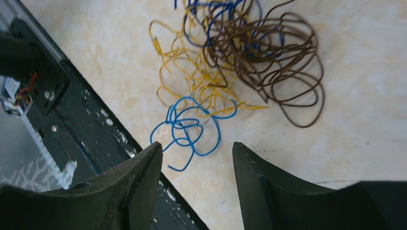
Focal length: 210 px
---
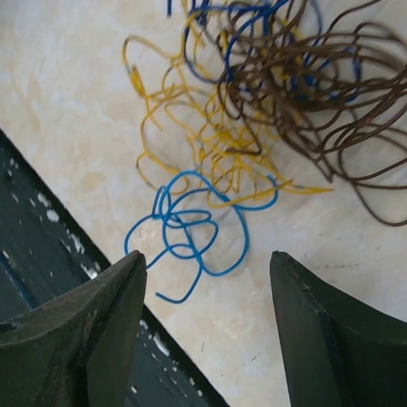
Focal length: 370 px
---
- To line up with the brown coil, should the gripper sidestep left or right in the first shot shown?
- right
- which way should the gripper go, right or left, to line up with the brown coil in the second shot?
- right
